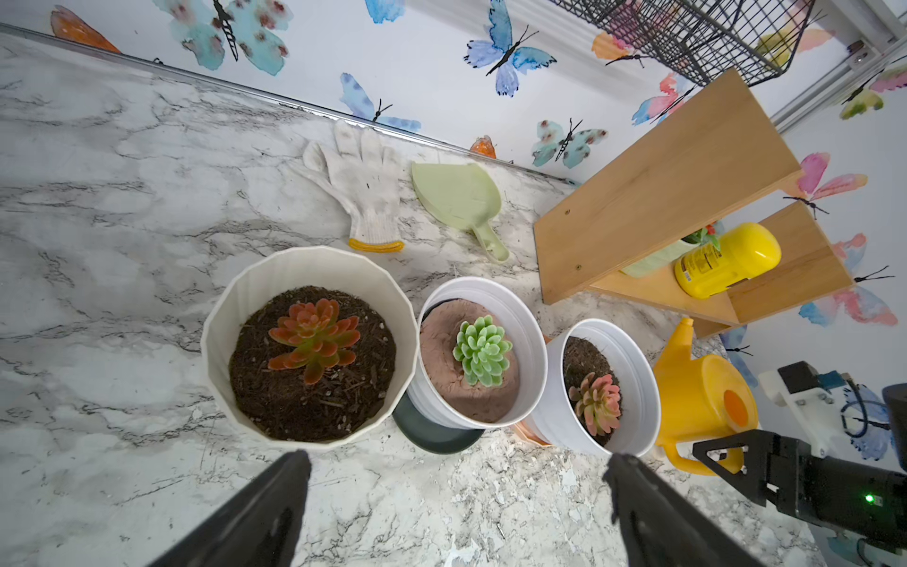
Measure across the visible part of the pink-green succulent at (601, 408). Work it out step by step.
Actual size ≈ 5.8 cm
Endpoints: (585, 378), (613, 429)
Apparent size = √((613 − 585)² + (429 − 378)²) = 58 px
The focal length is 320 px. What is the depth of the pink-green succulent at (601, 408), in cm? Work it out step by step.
Depth = focal length × actual size ÷ apparent size = 320 × 5.8 ÷ 58 = 32.0 cm
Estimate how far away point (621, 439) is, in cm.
33.6
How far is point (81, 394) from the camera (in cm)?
25.2
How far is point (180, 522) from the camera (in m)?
0.24
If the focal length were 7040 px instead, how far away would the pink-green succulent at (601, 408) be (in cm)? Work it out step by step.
Depth = focal length × actual size ÷ apparent size = 7040 × 5.8 ÷ 58 = 704.0 cm
